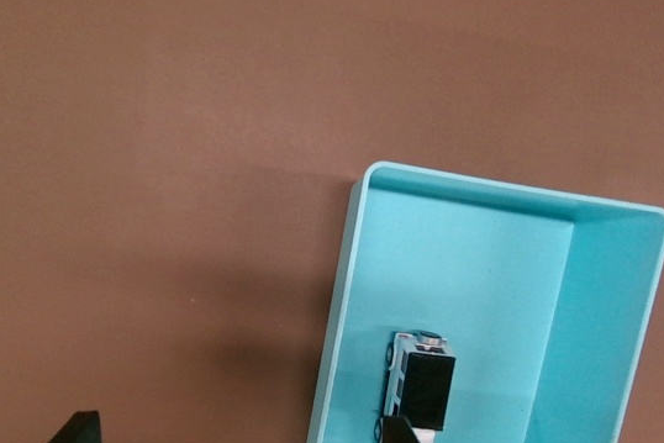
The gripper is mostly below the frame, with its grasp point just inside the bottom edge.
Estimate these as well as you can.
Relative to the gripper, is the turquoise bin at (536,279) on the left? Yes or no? no
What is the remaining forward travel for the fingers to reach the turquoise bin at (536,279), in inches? 12.0 inches
